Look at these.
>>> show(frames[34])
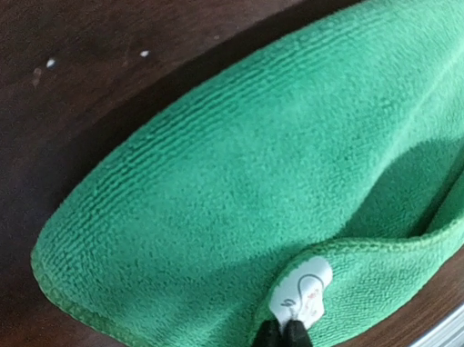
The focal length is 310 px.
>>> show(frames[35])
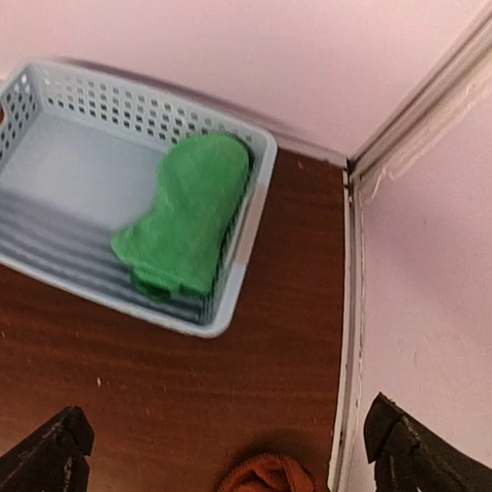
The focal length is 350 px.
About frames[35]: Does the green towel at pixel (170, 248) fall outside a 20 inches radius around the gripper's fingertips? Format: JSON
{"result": false}
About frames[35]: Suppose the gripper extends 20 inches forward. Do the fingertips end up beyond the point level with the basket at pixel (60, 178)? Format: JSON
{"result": true}
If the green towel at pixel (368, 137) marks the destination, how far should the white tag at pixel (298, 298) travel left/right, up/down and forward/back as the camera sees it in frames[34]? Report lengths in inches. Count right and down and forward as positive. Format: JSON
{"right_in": 0.8, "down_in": -2.0, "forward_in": -0.3}
